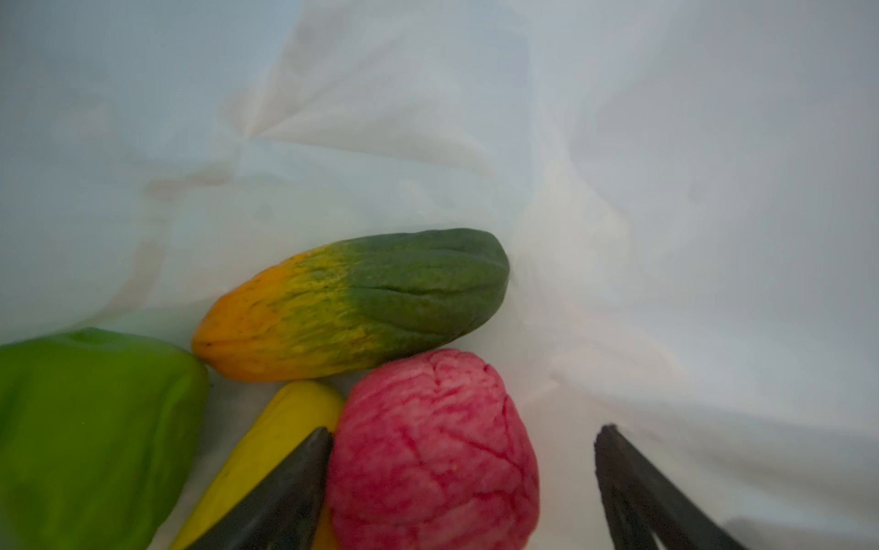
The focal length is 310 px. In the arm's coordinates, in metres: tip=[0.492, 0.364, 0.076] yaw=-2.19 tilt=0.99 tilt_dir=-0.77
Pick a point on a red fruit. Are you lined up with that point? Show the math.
Red fruit: pixel (427, 467)
Spot straight below the gripper: (458, 441)
Gap right in the image ≈ -0.011 m
Gap up in the image ≈ -0.005 m
Image right, in the arm's axes = (cos(yaw), sin(yaw)) = (cos(-2.19), sin(-2.19)) = (-0.580, -0.814)
Image up, in the arm's axes = (-sin(yaw), cos(yaw)) = (0.814, -0.580)
Move = gap right × image right + gap up × image up = -0.011 × (-0.580, -0.814) + (-0.005) × (0.814, -0.580) = (0.002, 0.012) m
New position = tip + move = (0.492, 0.364) + (0.002, 0.012) = (0.494, 0.376) m
Length of the move = √(0.002² + 0.012²) = 0.012 m
Lined up (within 0.02 m)? 0.012 < 0.02, so yes
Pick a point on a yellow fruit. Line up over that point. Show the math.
Yellow fruit: pixel (284, 420)
Spot straight below the gripper: (458, 441)
Gap right in the image ≈ -0.056 m
Gap up in the image ≈ 0.007 m
Image right, in the arm's axes = (cos(yaw), sin(yaw)) = (cos(-2.19), sin(-2.19)) = (-0.580, -0.814)
Image up, in the arm's axes = (-sin(yaw), cos(yaw)) = (0.814, -0.580)
Move = gap right × image right + gap up × image up = -0.056 × (-0.580, -0.814) + 0.007 × (0.814, -0.580) = (0.038, 0.042) m
New position = tip + move = (0.492, 0.364) + (0.038, 0.042) = (0.530, 0.406) m
Length of the move = √(0.038² + 0.042²) = 0.057 m
Lined up to begin with (within 0.02 m)? 0.057 ≥ 0.02, so no
